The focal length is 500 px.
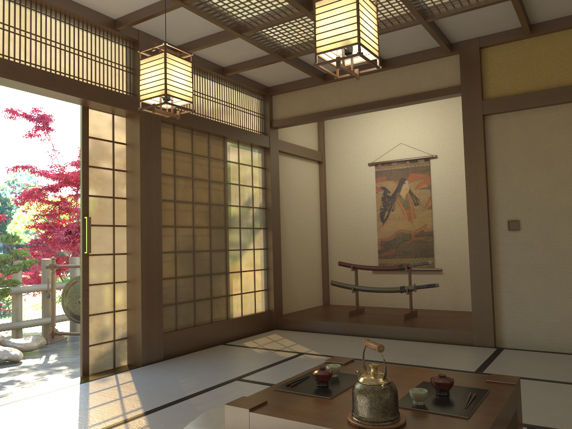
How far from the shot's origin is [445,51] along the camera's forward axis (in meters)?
4.93

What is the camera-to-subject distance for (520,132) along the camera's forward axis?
4.67 meters

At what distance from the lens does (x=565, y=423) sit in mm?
2701

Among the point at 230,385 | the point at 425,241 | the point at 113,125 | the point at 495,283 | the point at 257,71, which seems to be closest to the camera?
the point at 230,385

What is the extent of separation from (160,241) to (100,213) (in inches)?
22.9

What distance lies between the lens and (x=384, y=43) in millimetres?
4944

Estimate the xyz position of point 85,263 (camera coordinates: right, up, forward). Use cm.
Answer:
(-166, -41, 411)

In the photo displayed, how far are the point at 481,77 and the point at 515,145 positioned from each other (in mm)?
742

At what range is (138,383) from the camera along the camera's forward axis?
373 centimetres

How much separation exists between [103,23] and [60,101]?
6905 mm

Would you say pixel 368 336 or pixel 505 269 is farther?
pixel 368 336

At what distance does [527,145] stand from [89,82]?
3957mm

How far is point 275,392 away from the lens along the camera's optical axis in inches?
88.9

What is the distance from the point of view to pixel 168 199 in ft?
15.7

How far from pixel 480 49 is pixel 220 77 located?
107 inches

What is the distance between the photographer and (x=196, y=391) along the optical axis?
3475 mm

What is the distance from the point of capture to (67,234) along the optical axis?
761cm

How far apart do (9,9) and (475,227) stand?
4.32 metres

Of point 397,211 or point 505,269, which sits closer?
point 505,269

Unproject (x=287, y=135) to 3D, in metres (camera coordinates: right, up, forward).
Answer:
(0.02, 1.06, 6.64)

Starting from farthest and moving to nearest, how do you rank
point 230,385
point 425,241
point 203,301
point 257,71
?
point 425,241, point 257,71, point 203,301, point 230,385

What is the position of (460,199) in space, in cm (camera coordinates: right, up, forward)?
(220, 19, 627)
